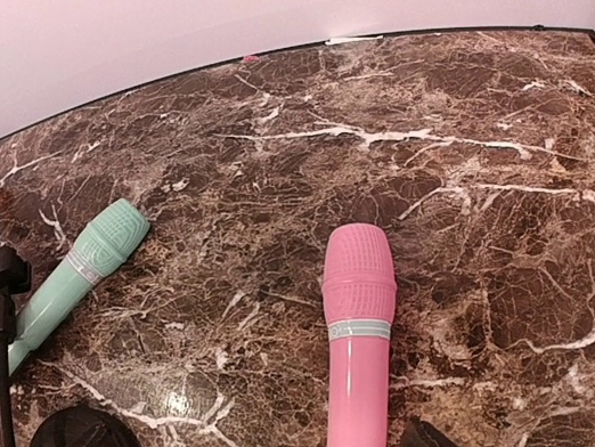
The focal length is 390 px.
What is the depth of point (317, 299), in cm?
26.0
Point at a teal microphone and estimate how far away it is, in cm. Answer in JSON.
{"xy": [111, 237], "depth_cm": 29.5}
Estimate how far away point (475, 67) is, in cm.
30.5
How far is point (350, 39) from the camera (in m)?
0.380
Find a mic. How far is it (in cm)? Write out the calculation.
Position in the image: (358, 289)
Edges: (329, 372), (388, 372)
Span in the image = 388 − 329 = 59 px
Real span ≈ 3.2 cm
Distance from the camera = focal length × real span / span in the image = 390 × 3.2 / 59 = 21.2 cm
